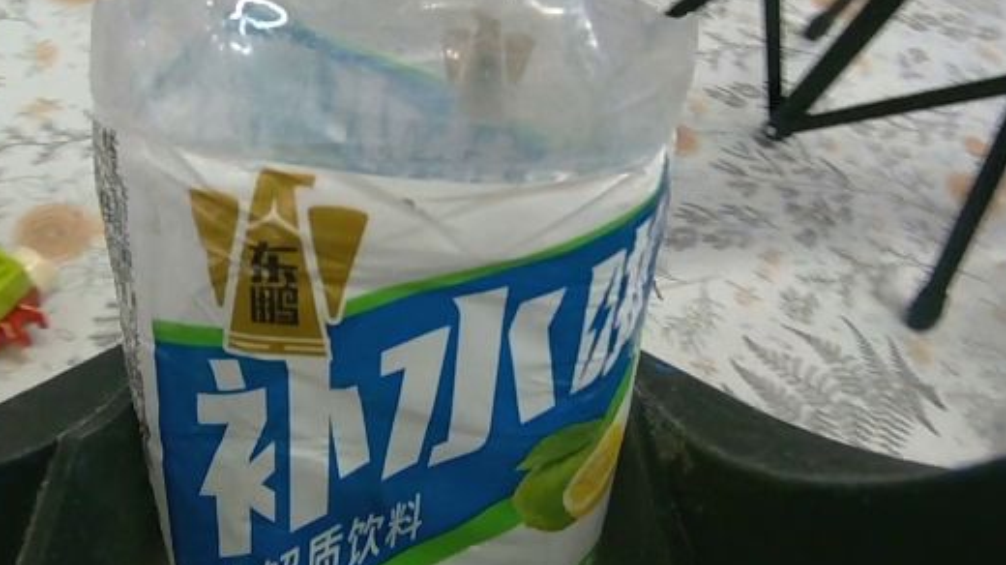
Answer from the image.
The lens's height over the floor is 0.360 m.
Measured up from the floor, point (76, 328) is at 0.000 m.
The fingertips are 0.229 m off the floor.
